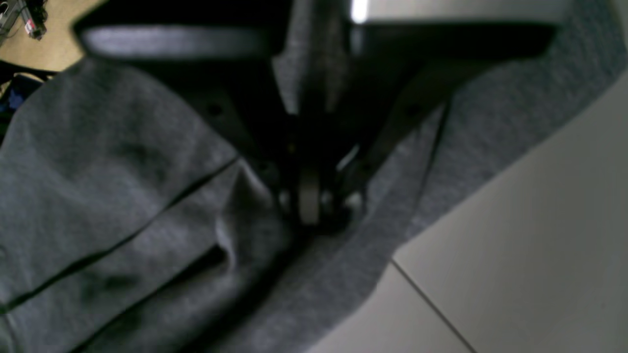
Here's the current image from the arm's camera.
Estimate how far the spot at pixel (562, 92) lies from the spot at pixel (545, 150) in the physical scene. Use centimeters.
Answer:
approx 2.5 cm
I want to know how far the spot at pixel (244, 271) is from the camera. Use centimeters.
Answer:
12.2 cm or so.
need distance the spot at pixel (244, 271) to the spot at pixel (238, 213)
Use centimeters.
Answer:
Estimated: 2.8 cm.
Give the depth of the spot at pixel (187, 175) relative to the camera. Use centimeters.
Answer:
Roughly 14.0 cm.
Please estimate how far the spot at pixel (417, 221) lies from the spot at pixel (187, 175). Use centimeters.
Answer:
About 12.0 cm.
